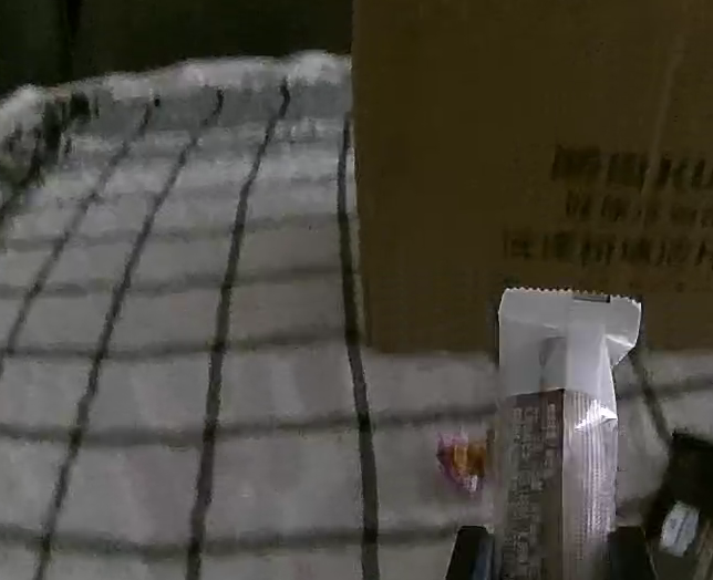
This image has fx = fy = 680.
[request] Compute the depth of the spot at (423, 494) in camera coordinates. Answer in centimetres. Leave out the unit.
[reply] 22.2
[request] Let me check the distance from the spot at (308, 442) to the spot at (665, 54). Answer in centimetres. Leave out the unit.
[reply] 18.3
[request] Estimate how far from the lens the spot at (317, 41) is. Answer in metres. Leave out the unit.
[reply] 0.719
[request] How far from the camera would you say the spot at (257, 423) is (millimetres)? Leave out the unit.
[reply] 257
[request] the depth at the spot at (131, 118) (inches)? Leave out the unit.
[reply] 22.5
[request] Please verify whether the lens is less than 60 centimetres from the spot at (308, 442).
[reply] yes
